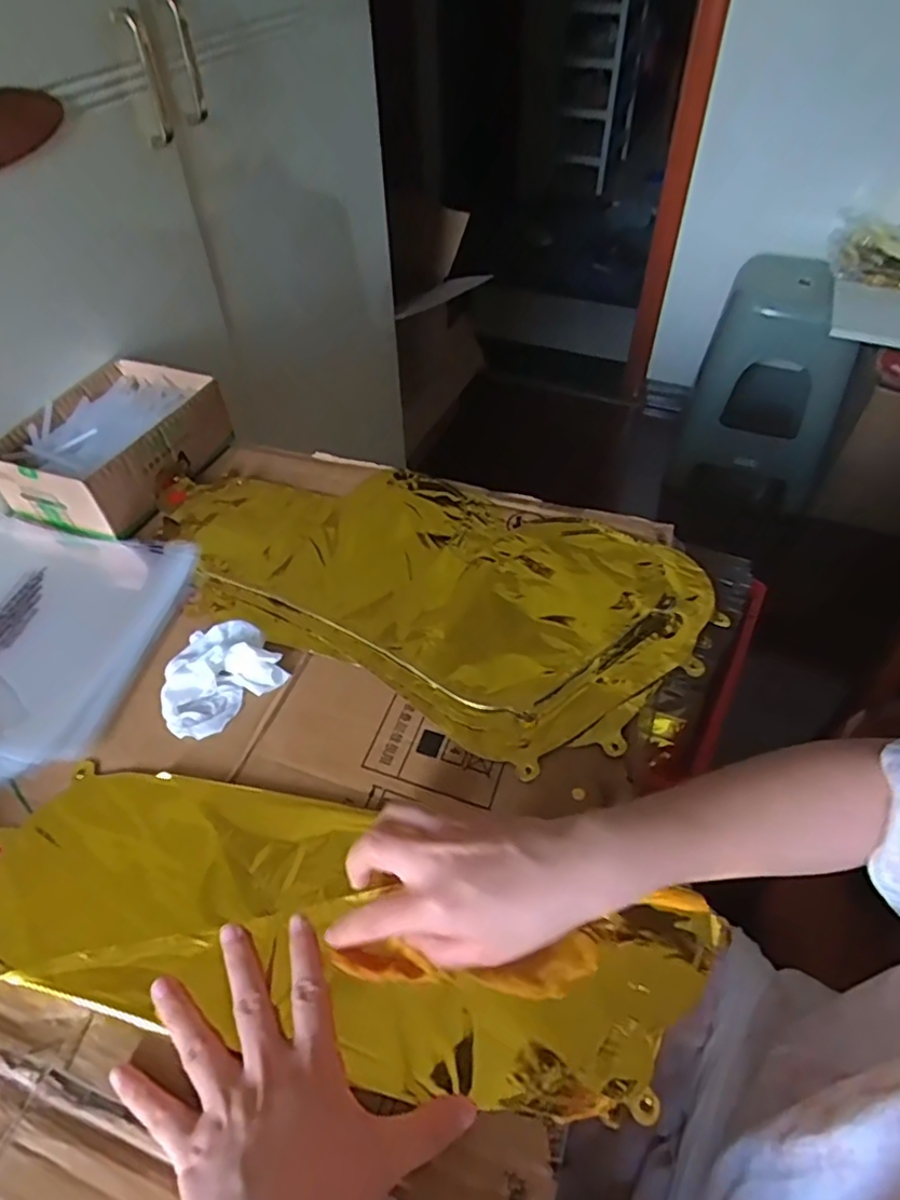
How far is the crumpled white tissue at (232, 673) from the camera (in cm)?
47.0
